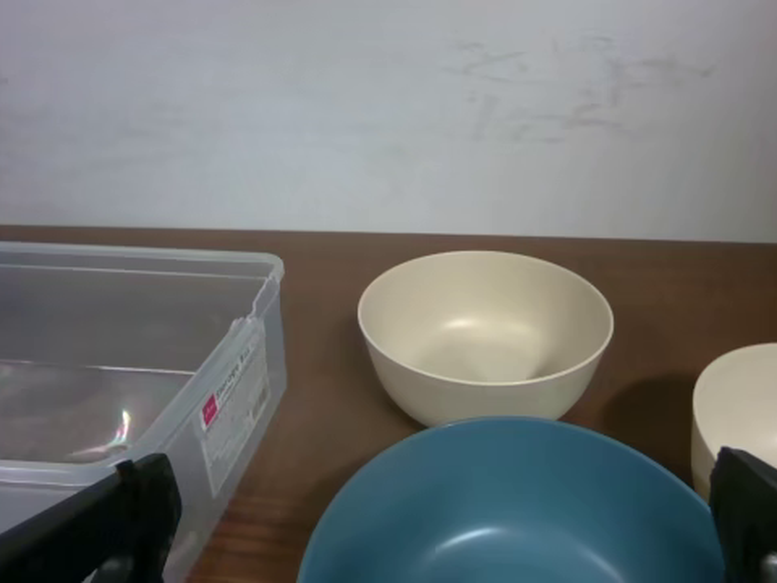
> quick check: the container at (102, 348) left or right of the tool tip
left
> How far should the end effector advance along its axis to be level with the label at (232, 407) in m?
0.161 m
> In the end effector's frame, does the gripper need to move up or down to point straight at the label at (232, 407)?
down
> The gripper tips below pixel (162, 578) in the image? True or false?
false
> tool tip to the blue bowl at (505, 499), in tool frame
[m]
0.037 m right, 0.134 m down and 0.124 m forward
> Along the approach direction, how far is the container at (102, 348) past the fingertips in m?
0.269 m
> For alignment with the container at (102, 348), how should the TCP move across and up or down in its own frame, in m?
0.252 m left and 0.135 m down
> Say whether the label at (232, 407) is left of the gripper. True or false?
true
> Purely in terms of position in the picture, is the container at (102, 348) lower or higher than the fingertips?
higher
